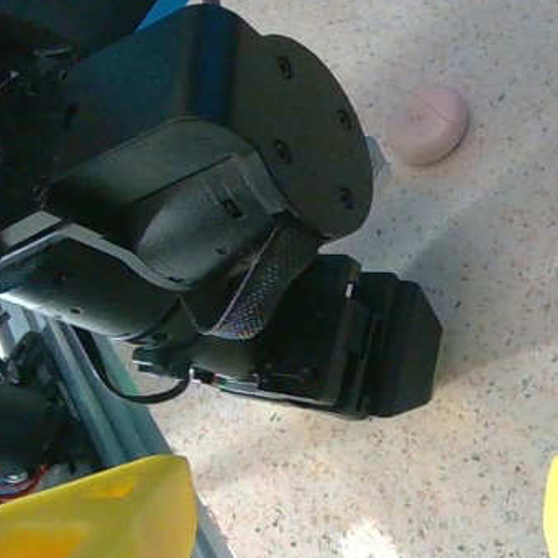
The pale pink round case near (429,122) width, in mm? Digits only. 51
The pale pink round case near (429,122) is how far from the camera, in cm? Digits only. 36.6
